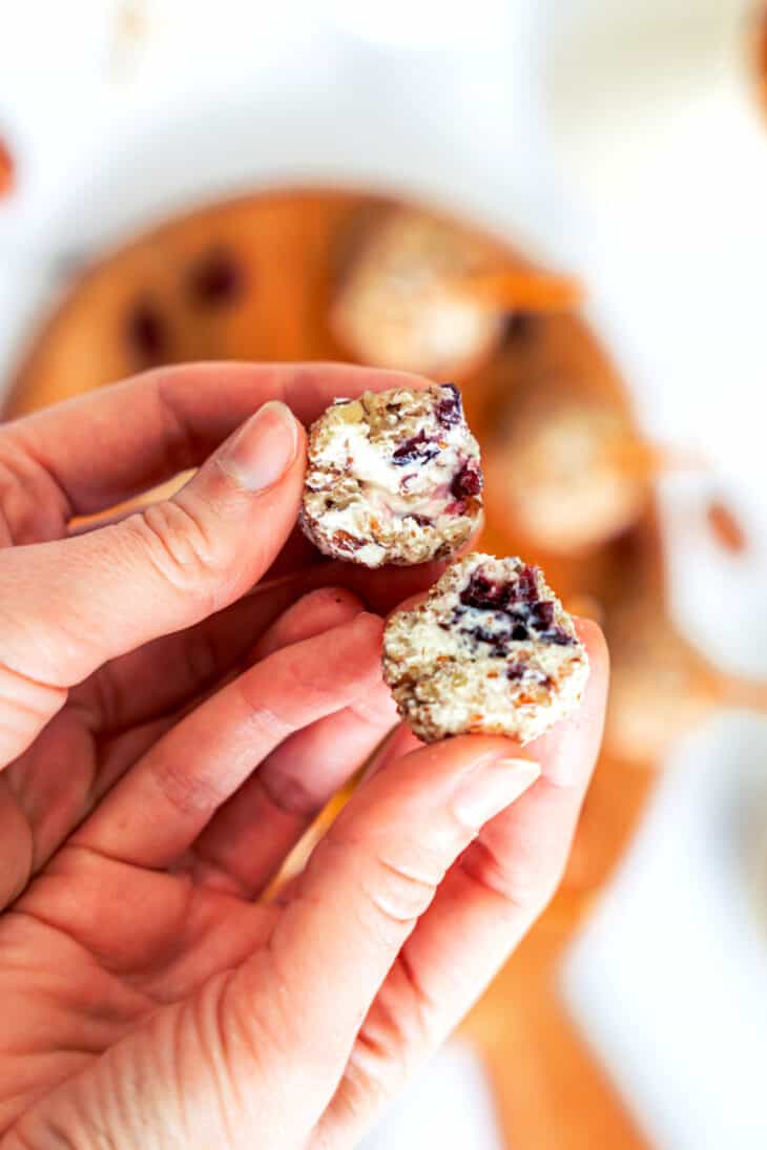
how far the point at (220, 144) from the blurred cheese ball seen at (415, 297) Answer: 5.7 cm
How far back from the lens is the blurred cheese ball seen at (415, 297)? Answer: 32.5 cm
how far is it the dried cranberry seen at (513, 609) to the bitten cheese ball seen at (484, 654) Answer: 0.8 cm
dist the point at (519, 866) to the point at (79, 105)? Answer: 19.3 cm
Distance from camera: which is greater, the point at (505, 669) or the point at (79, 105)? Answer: the point at (79, 105)
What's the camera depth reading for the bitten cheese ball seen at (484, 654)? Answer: 21.0 cm
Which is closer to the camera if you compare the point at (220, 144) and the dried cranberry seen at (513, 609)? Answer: the dried cranberry seen at (513, 609)
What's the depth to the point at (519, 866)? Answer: 23.7 cm
